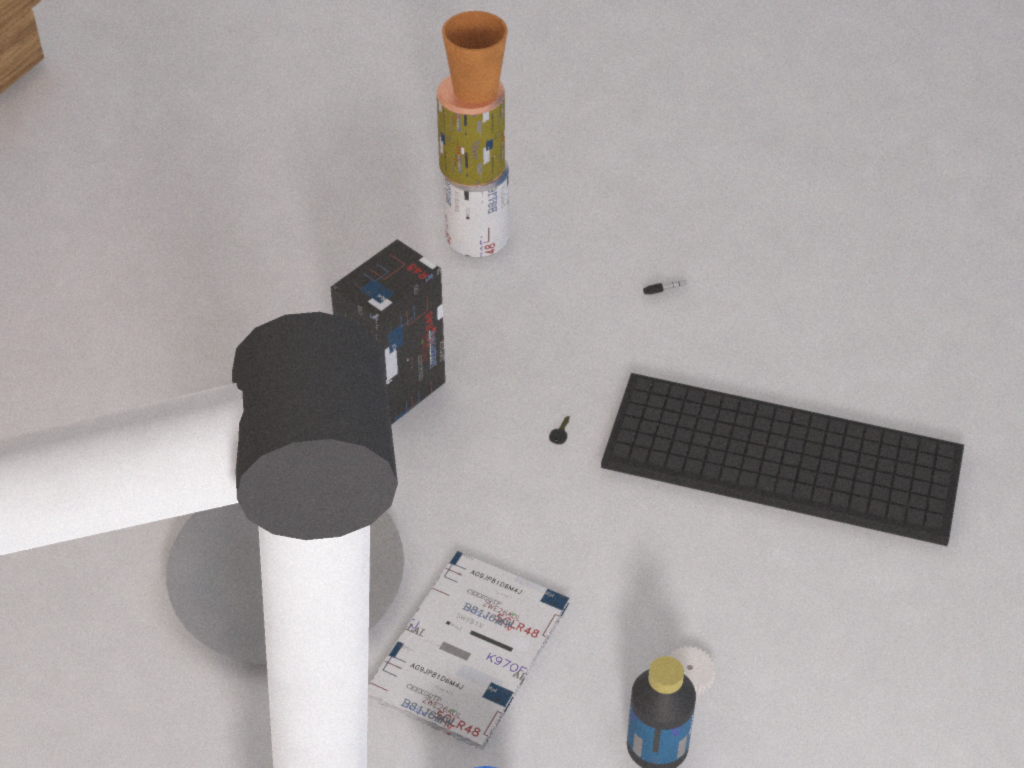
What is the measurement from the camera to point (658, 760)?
1.592 m

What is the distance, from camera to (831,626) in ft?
5.623

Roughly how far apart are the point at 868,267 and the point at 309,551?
1.114m

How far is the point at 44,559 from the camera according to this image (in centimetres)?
176.5

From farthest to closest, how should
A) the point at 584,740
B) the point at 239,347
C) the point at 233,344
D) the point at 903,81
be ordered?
the point at 903,81
the point at 233,344
the point at 584,740
the point at 239,347

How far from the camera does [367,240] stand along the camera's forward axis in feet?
6.799

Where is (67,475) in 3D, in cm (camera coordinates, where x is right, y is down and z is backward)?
(-26.5, 5.5, -105.9)

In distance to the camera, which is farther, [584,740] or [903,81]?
[903,81]

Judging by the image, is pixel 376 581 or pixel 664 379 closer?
pixel 376 581

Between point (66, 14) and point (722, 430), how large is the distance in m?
1.099

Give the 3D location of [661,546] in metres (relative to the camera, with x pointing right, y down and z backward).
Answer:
(0.150, 0.163, -1.777)

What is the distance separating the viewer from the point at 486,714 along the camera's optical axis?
5.367ft

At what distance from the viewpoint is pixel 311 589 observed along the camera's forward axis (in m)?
1.126

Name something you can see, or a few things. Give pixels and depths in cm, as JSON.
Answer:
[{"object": "plug", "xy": [662, 287], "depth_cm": 200.9}, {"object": "bottle", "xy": [661, 715], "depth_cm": 154.2}]

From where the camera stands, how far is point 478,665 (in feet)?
5.484

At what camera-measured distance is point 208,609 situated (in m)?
1.713

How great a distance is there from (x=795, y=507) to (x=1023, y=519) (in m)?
0.232

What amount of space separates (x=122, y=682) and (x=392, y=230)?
66.0 cm
